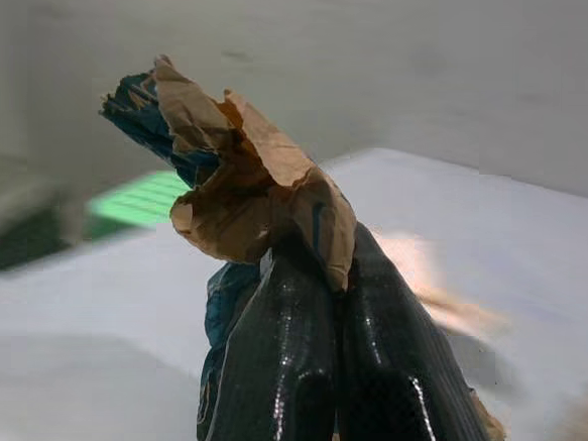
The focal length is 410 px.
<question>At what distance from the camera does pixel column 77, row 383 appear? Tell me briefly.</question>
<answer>Looks like 17.4 cm.</answer>
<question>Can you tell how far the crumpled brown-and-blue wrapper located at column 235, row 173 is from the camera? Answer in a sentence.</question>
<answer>Its depth is about 8.7 cm.</answer>
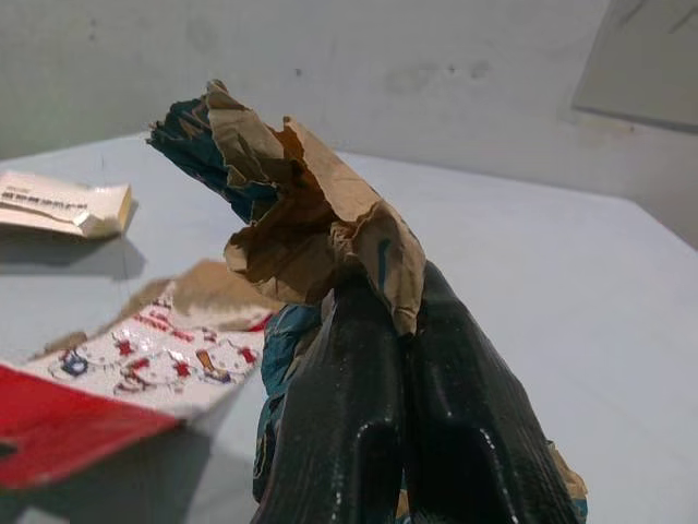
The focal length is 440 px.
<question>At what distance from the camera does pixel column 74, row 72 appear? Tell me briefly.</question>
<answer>Looks like 82.5 cm.</answer>
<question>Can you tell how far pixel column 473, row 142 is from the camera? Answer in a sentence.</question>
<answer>Its depth is about 80.4 cm.</answer>
